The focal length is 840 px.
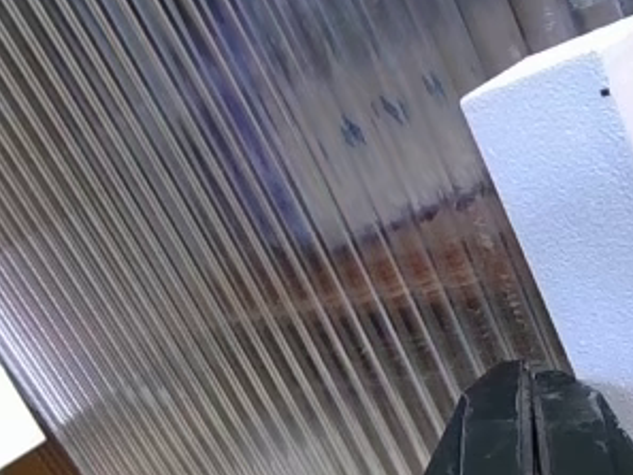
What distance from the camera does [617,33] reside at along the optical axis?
0.092 m

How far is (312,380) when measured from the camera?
0.197m

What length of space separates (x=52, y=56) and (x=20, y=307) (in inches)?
3.52

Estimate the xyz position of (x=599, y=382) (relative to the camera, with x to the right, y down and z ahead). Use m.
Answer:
(0.036, 0.018, 0.101)

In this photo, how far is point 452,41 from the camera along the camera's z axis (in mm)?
130

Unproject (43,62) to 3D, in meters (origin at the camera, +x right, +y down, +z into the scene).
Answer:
(-0.061, -0.039, 0.204)

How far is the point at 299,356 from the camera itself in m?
0.197

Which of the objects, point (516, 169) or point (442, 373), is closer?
point (516, 169)

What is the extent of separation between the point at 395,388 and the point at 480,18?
0.085 m

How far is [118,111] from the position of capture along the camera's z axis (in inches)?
7.71

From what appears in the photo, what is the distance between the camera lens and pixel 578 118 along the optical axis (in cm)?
9.0

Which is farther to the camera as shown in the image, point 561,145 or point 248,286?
point 248,286

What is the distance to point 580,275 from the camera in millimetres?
97

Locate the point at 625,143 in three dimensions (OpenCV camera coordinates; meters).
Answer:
(0.033, -0.010, 0.088)

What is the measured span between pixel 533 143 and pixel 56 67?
0.138 meters

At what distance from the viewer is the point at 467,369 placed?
0.157 m

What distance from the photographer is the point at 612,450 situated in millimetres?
81

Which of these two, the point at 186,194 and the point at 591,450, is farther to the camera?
the point at 186,194

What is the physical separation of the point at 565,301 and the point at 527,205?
13 millimetres

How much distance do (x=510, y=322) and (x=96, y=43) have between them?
10.7 cm

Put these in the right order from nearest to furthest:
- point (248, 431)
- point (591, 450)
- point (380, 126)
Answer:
point (591, 450) < point (380, 126) < point (248, 431)

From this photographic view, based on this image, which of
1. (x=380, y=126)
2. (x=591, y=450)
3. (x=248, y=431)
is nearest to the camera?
(x=591, y=450)
